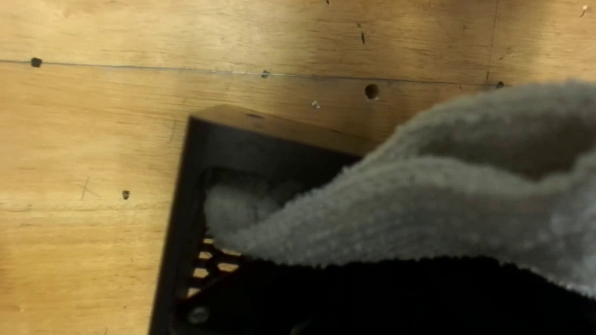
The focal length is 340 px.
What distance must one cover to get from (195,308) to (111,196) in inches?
6.09

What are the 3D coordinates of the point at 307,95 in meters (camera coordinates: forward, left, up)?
(0.216, -0.005, 0.047)

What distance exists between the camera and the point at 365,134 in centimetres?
22.7

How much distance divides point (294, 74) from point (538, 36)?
168 mm

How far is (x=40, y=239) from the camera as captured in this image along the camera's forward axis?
0.21 m

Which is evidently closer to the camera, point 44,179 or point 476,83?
point 44,179

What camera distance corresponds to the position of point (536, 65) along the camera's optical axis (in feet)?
0.77

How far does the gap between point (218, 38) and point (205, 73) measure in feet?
0.07

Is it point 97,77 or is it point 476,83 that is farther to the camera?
point 476,83

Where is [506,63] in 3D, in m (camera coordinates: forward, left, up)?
(0.231, -0.140, 0.072)

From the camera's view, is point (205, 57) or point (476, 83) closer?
point (205, 57)

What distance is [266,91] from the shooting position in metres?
0.21

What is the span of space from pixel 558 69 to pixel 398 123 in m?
0.12

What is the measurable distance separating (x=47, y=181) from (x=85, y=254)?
0.05 meters

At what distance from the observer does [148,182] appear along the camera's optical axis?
213 mm

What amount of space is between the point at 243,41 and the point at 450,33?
0.13 metres

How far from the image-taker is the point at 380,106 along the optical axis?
0.22 metres

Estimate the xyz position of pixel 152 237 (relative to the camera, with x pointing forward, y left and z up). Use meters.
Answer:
(0.220, 0.094, -0.044)

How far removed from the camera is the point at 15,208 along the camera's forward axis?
205mm

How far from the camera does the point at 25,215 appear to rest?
20.7 centimetres

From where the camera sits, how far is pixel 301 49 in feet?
0.69
